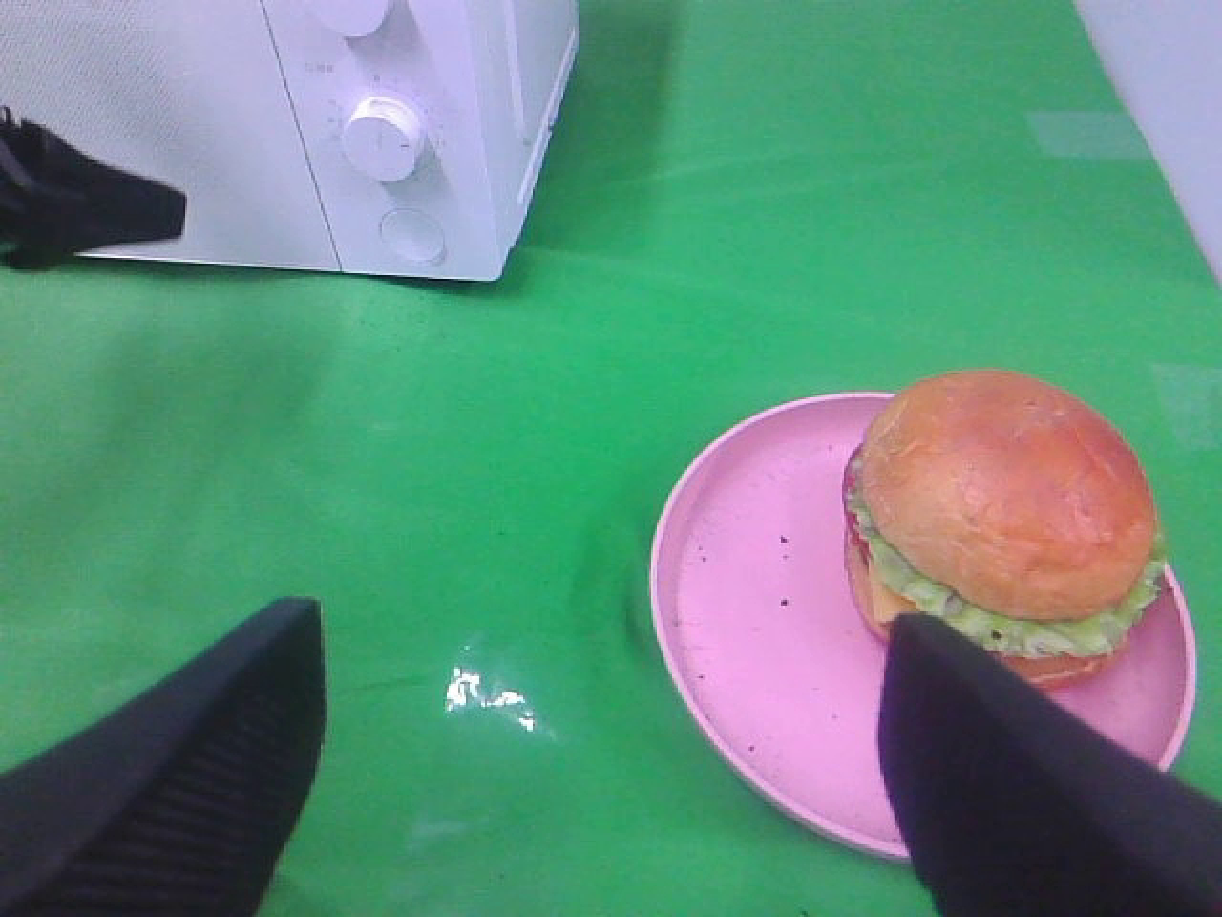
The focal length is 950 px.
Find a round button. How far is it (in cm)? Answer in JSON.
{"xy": [413, 237], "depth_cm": 51.4}
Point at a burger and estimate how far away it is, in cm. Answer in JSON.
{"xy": [999, 505], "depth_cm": 33.7}
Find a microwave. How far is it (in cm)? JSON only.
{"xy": [333, 134], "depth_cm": 47.0}
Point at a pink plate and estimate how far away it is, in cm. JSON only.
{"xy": [774, 660], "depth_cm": 40.9}
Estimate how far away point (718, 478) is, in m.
0.460
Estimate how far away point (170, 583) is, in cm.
43.9
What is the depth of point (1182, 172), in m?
0.608
